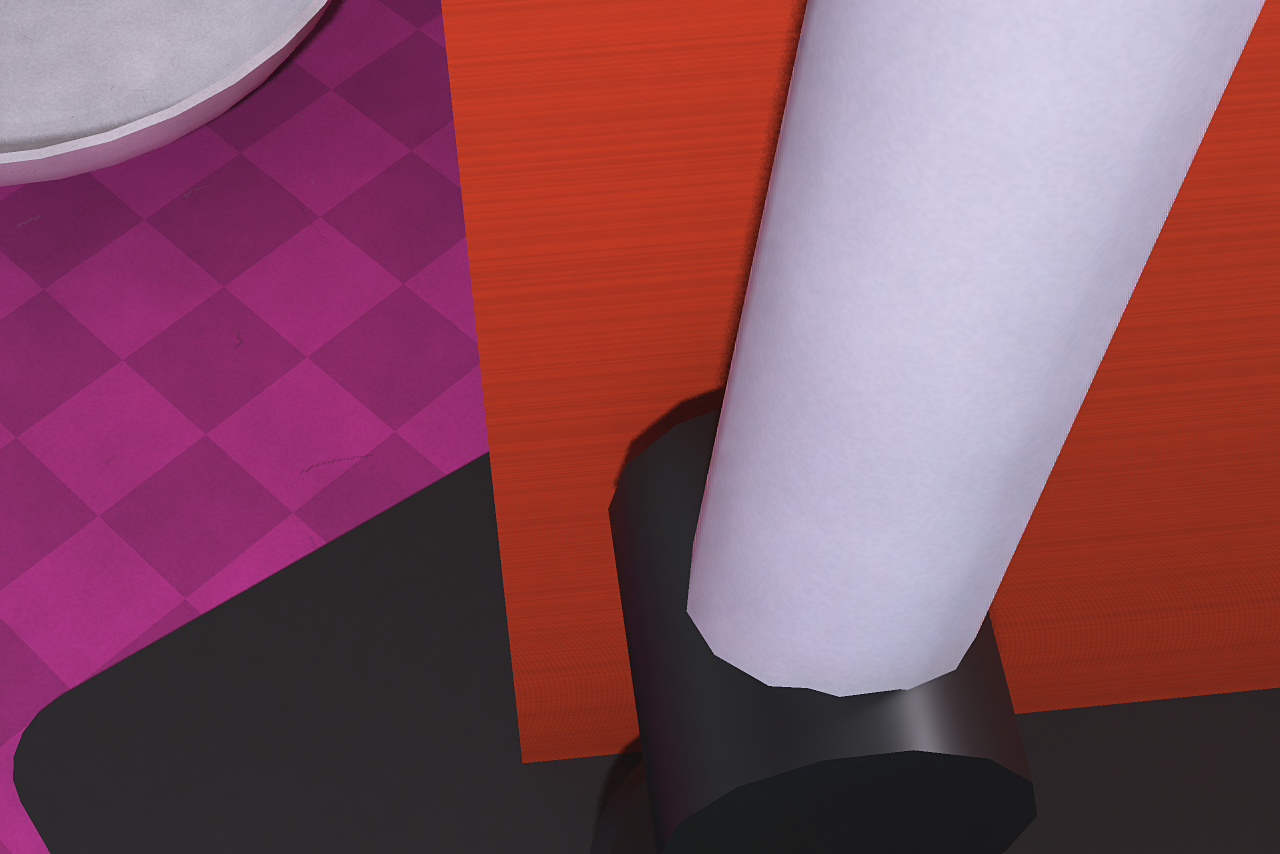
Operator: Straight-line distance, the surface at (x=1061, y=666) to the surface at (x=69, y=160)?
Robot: 0.241 meters
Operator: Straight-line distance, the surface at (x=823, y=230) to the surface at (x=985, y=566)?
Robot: 0.061 meters
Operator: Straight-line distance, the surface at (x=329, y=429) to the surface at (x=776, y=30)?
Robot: 0.232 meters
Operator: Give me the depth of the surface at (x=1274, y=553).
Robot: That's 0.375 meters.
